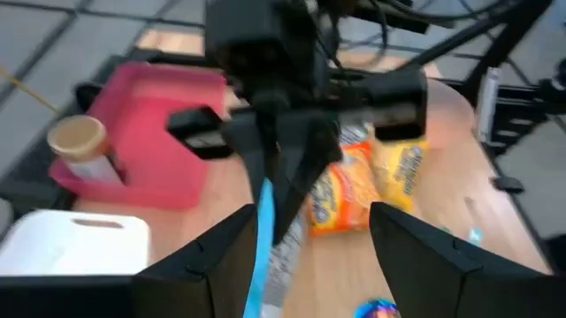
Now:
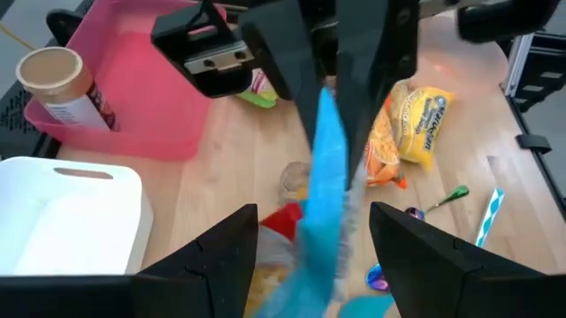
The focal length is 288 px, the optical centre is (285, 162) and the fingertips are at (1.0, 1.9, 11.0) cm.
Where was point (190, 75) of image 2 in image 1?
[191, 148]
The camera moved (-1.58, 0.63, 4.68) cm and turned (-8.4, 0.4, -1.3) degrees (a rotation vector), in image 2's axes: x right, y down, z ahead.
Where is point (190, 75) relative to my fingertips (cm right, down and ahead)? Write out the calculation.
In image 1: (191, 148)
Lens distortion: small
Without the rotation = (191, 148) rotated by (8.4, -0.4, 1.3) degrees = (188, 103)
Parallax in y = 103 - 75 = 28 px
Pixels from centre = 103 - 162 = -59 px
Depth = (focal length × move down - pixels from centre × move ahead) / parallax = (288 × 0.63 - (-59) × 4.68) / 28 = (181.44 - (-276.12)) / 28 = 457.56 / 28 = 16.3 cm
Right of the camera = (x - centre x) × depth / focal length = (190 - 285) × 16.3 / 288 = -5.4 cm
Down from the camera = (y - centre y) × depth / focal length = (75 - 162) × 16.3 / 288 = -4.9 cm
From the fingertips = (right, down, depth) - fingertips = (-5.4, -4.9, 16.3) - (1.0, 1.9, 11.0) = (-6.4, -6.8, 5.3) cm
Is that point where the fingertips would close? no
